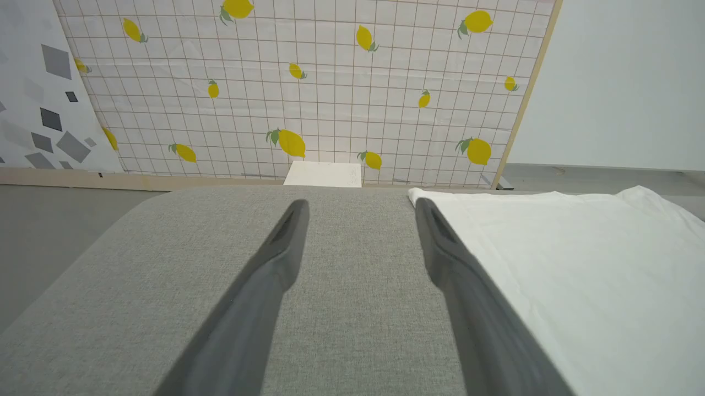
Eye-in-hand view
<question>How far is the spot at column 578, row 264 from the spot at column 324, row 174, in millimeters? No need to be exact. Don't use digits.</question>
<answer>six hundred fifty-six millimetres</answer>
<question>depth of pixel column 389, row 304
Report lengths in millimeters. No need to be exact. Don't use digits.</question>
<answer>two hundred thirteen millimetres</answer>
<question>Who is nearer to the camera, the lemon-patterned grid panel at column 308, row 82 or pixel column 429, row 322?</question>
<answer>pixel column 429, row 322</answer>
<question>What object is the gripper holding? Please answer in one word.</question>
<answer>Nothing</answer>
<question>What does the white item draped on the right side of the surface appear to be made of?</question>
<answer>Cloth or fabric</answer>
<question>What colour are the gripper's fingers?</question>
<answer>Dark grey</answer>
